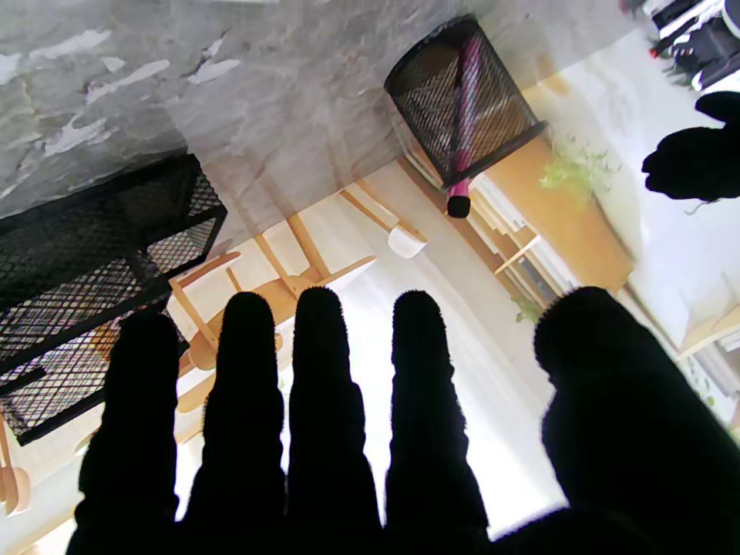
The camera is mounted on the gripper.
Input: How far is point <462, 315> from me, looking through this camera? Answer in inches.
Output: About 22.6 inches
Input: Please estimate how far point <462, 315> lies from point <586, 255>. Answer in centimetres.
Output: About 24.5 centimetres
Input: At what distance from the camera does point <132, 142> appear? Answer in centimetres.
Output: About 20.0 centimetres
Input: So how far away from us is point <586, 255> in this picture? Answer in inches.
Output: About 26.5 inches
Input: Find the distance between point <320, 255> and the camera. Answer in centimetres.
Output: About 56.3 centimetres
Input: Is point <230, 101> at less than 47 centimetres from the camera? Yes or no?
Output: Yes
